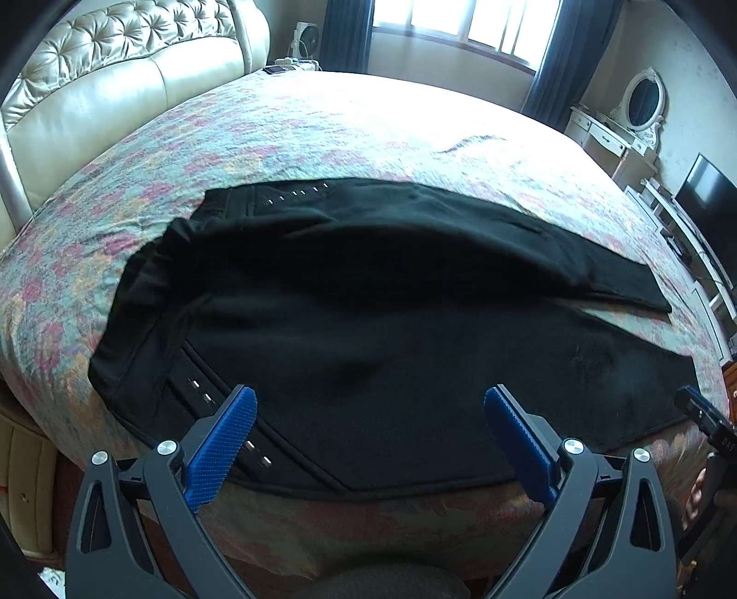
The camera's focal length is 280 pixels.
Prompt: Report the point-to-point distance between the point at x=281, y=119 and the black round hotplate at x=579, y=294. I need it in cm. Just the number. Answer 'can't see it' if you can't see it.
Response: can't see it

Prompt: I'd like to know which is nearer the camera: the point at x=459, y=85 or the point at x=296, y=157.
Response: point at x=296, y=157

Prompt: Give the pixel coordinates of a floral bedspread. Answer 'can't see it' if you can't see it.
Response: x=323, y=129

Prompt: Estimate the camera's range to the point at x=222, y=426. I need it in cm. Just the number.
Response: 8.0

